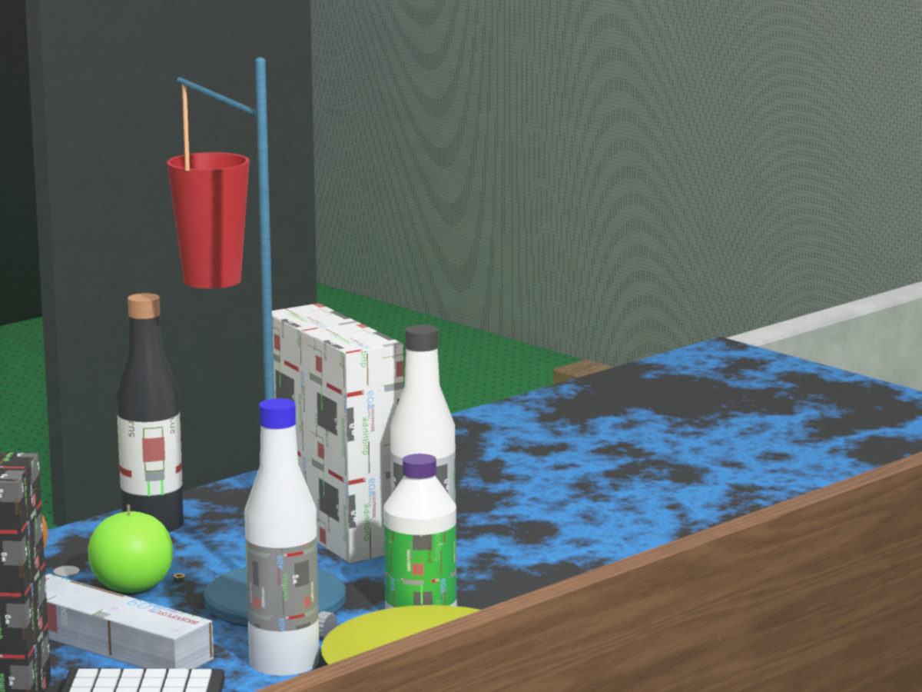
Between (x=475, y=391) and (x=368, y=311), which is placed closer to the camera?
(x=475, y=391)

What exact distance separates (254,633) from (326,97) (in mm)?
4364

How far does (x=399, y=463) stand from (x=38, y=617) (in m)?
0.40

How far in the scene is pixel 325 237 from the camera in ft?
21.43

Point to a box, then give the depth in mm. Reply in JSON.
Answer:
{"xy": [125, 627], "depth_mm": 2159}

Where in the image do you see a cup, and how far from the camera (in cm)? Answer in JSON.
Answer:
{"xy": [210, 216], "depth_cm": 229.9}

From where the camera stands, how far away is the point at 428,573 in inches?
87.77

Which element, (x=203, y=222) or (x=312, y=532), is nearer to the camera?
(x=312, y=532)

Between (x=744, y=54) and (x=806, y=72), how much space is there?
0.561 ft

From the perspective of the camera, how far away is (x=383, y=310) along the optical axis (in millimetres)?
6334

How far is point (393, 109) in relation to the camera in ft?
20.46

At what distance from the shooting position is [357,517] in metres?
2.38

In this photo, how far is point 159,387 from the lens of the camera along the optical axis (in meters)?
2.43

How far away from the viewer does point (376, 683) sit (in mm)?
1728

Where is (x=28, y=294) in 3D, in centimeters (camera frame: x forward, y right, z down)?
(625.2, -106.5, -12.8)

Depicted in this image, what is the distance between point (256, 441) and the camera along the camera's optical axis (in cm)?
511.8

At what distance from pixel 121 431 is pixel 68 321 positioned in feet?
7.65

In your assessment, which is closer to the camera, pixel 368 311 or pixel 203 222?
pixel 203 222

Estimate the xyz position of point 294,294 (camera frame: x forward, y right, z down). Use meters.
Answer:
(5.106, -0.335, -0.104)
